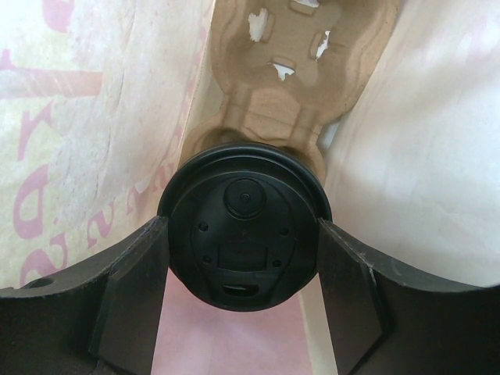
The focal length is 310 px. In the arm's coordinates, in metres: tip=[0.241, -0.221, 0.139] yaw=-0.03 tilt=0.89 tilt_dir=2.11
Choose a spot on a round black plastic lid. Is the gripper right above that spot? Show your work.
Round black plastic lid: pixel (244, 205)
Where the gripper would land: (243, 226)
Offset right in the image ≈ 0.004 m
Offset up in the image ≈ 0.012 m
Image right, in the arm's axes = (cos(yaw), sin(yaw)) = (cos(-0.03), sin(-0.03)) = (1.000, -0.030)
Image up, in the arm's axes = (-sin(yaw), cos(yaw)) = (0.030, 1.000)
Move = offset right · image right + offset up · image up = 0.004 · (1.000, -0.030) + 0.012 · (0.030, 1.000) = (0.004, 0.012) m
New position = tip + move = (0.241, -0.221) + (0.004, 0.012) = (0.245, -0.209) m
Length of the move = √(0.004² + 0.012²) = 0.013 m
Lined up (within 0.02 m)? 0.013 < 0.02, so yes
